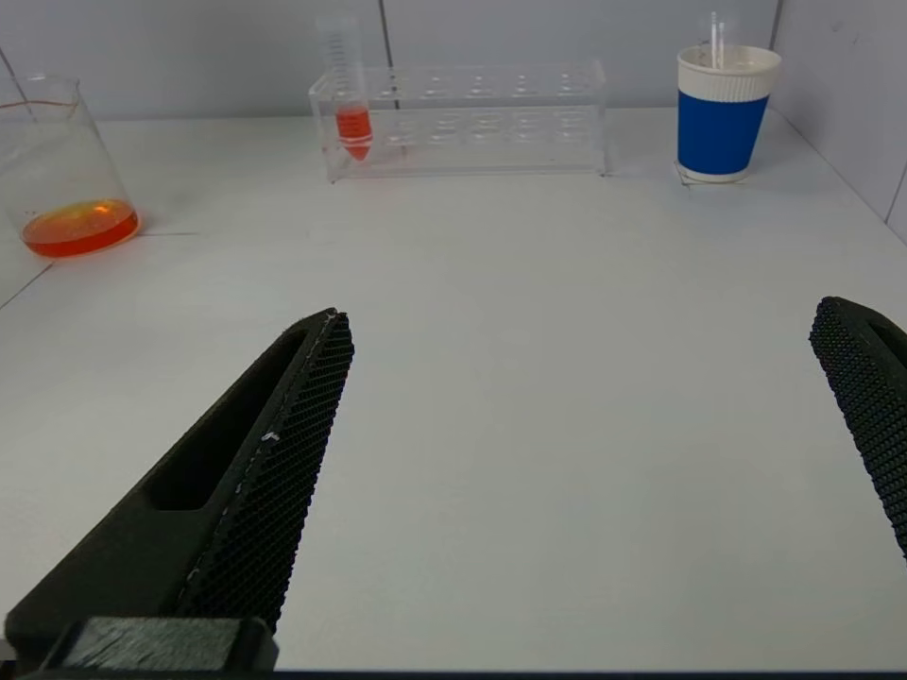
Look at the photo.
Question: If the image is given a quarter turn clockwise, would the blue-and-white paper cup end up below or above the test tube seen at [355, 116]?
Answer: Below.

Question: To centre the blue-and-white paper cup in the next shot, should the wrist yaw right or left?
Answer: Right.

